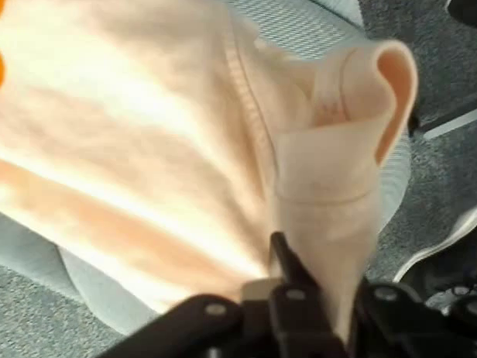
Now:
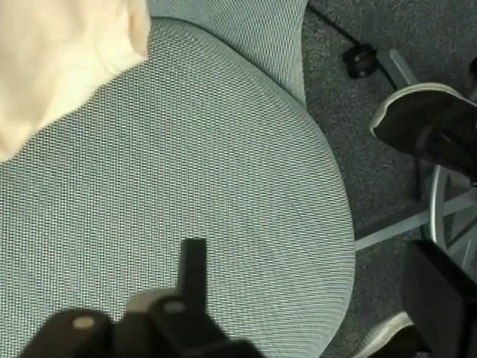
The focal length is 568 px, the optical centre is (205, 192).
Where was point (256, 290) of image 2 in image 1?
hidden
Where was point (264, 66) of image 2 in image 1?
[322, 1]
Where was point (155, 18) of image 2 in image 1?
out of view
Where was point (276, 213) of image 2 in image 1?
hidden
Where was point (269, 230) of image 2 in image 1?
hidden
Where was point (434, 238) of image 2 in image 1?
out of view
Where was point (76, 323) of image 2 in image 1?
on the gripper
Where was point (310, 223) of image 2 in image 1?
hidden
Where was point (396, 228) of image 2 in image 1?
out of view
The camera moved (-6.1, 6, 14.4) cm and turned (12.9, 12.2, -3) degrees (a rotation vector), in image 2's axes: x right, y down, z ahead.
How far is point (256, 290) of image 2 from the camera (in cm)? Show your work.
Match in image 1: hidden, so can't triangulate
Estimated depth ≈ 54.5 cm
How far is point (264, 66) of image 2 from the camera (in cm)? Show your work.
Match in image 1: (322, 1)
Lens distortion: small
Corrected for the turn = (322, 1) rotated by (-12.9, -12.2, 3) degrees = (202, 141)
Parallax in y = 141 − 66 = 75 px
Pixels from centre = 141 − 192 = -51 px
Depth = (focal length × move down − pixels from centre × move ahead) / parallax = (568 × 6 − (-51) × 14.4) / 75 = (3408 − (-734.4)) / 75 = 4142.4 / 75 = 55.2 cm
